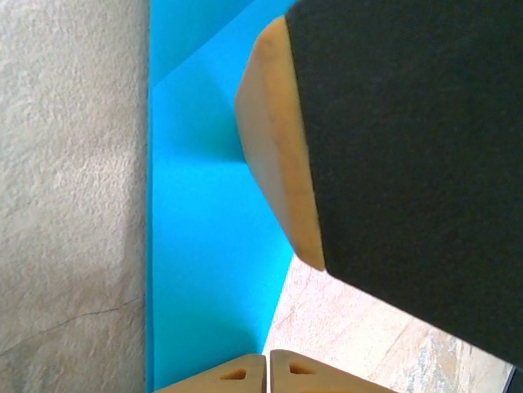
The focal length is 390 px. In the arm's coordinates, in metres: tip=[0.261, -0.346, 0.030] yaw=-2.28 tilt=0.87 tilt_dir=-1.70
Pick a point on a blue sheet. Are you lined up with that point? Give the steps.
Blue sheet: pixel (218, 248)
Spot straight below the gripper: (240, 357)
Error right in the image: about -0.008 m
Error up in the image: about 0.029 m
Image right, in the arm's axes = (cos(yaw), sin(yaw)) = (cos(-2.28), sin(-2.28)) = (-0.651, -0.759)
Image up, in the arm's axes = (-sin(yaw), cos(yaw)) = (0.759, -0.651)
Move = error right * image right + error up * image up = -0.008 * (-0.651, -0.759) + 0.029 * (0.759, -0.651) = (0.027, -0.013) m
New position = tip + move = (0.261, -0.346) + (0.027, -0.013) = (0.288, -0.359) m
Length of the move = sqrt(0.027^2 + (-0.013)^2) = 0.030 m
Lined up (within 0.02 m)? 0.030 >= 0.02, so no
